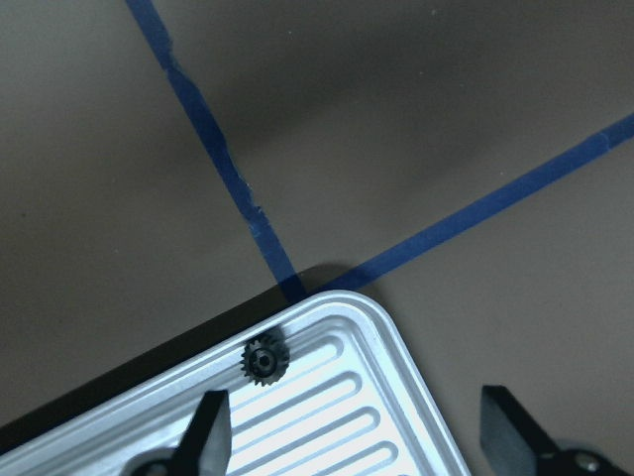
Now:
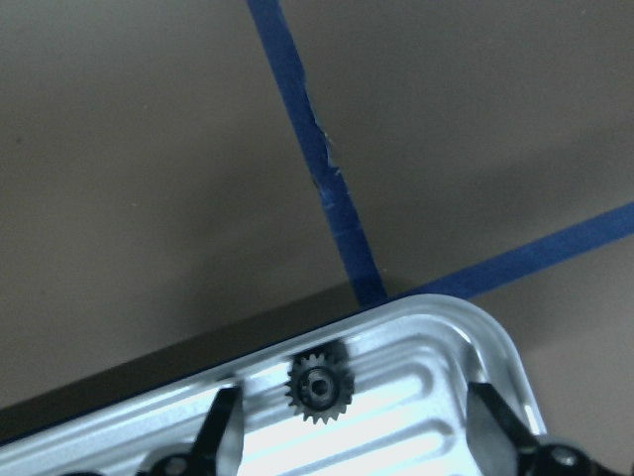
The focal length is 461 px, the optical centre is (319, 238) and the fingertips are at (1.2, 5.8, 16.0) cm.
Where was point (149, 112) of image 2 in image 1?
[117, 183]
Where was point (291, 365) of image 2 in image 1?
[244, 348]
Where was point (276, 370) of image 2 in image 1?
[233, 353]
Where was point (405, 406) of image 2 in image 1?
[326, 365]
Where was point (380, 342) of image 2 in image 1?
[305, 324]
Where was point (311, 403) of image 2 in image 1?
[259, 372]
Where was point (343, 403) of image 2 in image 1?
[280, 369]
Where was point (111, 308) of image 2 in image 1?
[112, 325]
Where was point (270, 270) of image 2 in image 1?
[221, 284]
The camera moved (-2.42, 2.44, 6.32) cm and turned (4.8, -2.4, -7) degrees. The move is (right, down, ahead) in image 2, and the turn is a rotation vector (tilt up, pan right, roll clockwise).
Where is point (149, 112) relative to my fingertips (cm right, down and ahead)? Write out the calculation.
Match in image 1: (117, 183)
Lens distortion: small
Without the rotation = (117, 183) rotated by (-4.8, 2.4, 7) degrees = (147, 200)
Disparity in y = 200 − 112 = 88 px
Pixels from centre = 200 − 238 = -38 px
Depth = (focal length × move down − pixels from centre × move ahead) ÷ disparity = (461 × 2.44 − (-38) × 6.32) ÷ 88 = (1124.84 − (-240.16)) ÷ 88 = 1365 ÷ 88 = 15.5 cm
Right of the camera = (x − centre x) × depth ÷ focal length = (149 − 319) × 15.5 ÷ 461 = -5.7 cm
Down from the camera = (y − centre y) × depth ÷ focal length = (112 − 238) × 15.5 ÷ 461 = -4.2 cm
From the fingertips = (right, down, depth) − fingertips = (-5.7, -4.2, 15.5) − (1.2, 5.8, 16.0) = (-6.9, -10.0, -0.5) cm
If I closed now, would that point be between the fingertips? no
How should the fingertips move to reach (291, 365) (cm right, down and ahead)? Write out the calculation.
Match in image 1: (244, 348)
Lens distortion: small
Without the rotation = (244, 348) rotated by (-4.8, 2.4, 7) degrees = (247, 380)
Disparity in x = 247 − 291 = -44 px
Pixels from centre = 247 − 319 = -72 px
Depth = (focal length × move right − pixels from centre × move ahead) ÷ disparity = (461 × (-2.42) − (-72) × 6.32) ÷ (-44) = (-1115.62 − (-455.04)) ÷ (-44) = -660.58 ÷ (-44) = 15.0 cm
Right of the camera = (x − centre x) × depth ÷ focal length = (291 − 319) × 15.0 ÷ 461 = -0.9 cm
Down from the camera = (y − centre y) × depth ÷ focal length = (365 − 238) × 15.0 ÷ 461 = 4.1 cm
From the fingertips = (right, down, depth) − fingertips = (-0.9, 4.1, 15.0) − (1.2, 5.8, 16.0) = (-2.1, -1.7, -1.0) cm
If I closed now, would that point be between the fingertips? maybe
